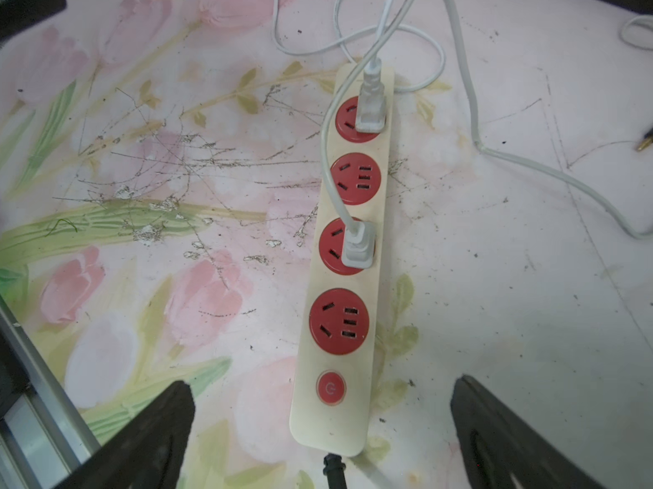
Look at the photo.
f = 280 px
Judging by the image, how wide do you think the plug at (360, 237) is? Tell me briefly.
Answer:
The plug at (360, 237): about 1.8 cm.
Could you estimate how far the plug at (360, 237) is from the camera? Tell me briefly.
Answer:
That's 15.9 cm.
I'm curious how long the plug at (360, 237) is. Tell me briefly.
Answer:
I make the plug at (360, 237) about 2.9 cm.
